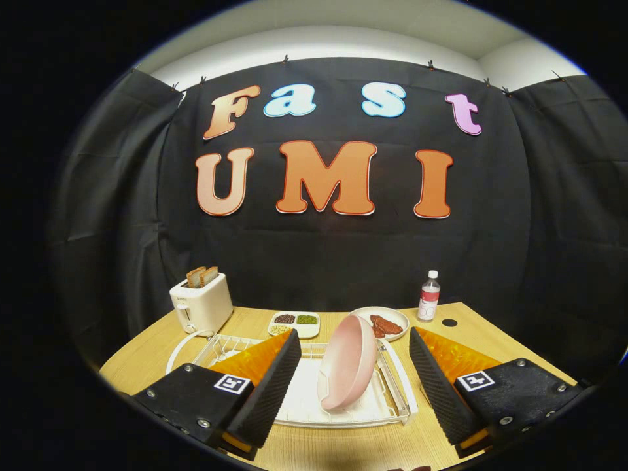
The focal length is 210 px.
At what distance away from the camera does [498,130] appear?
58.8 cm

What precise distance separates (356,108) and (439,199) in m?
0.527

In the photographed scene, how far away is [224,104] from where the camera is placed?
748 mm

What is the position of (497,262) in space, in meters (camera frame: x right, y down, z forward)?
(0.763, 0.126, 0.651)

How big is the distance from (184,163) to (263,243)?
0.580 m

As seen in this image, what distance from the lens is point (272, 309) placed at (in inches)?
32.45

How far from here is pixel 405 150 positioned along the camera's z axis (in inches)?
27.18

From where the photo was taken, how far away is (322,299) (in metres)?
0.790

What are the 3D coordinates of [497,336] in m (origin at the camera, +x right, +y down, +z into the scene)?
(0.502, 0.331, 0.367)

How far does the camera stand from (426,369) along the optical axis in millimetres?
80

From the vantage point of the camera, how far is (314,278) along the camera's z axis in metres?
0.786

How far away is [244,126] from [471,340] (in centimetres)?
117.3

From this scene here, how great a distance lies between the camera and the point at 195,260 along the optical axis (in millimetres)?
863

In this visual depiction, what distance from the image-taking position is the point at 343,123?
2.320 feet

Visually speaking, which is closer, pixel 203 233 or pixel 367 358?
pixel 367 358

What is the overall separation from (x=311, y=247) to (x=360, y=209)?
0.770 ft

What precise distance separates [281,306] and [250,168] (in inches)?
24.77

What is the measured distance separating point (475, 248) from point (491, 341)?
0.470 m

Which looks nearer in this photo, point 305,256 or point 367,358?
point 367,358

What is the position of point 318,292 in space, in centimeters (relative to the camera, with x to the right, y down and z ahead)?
(1.1, 24.5, 78.9)
